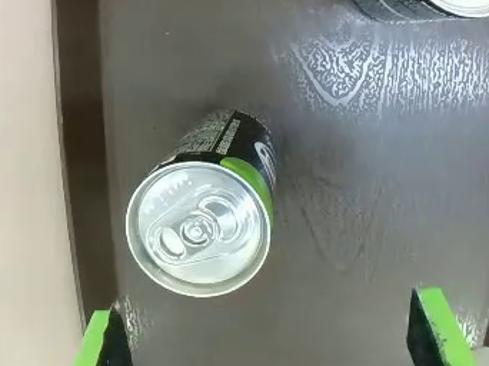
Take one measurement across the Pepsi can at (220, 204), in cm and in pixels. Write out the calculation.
True size ~ 5.0 cm
Edges: (129, 204), (272, 204)
Size in pixels = 272 - 129 = 143 px
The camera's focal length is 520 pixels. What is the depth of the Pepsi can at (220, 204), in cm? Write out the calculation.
Distance from the camera = focal length * true size / size in pixels = 520 * 5.0 / 143 = 18.2 cm
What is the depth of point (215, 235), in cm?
18.1
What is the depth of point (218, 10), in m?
0.275
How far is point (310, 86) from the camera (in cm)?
28.3
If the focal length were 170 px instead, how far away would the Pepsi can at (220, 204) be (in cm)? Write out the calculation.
Distance from the camera = focal length * true size / size in pixels = 170 * 5.0 / 143 = 5.9 cm
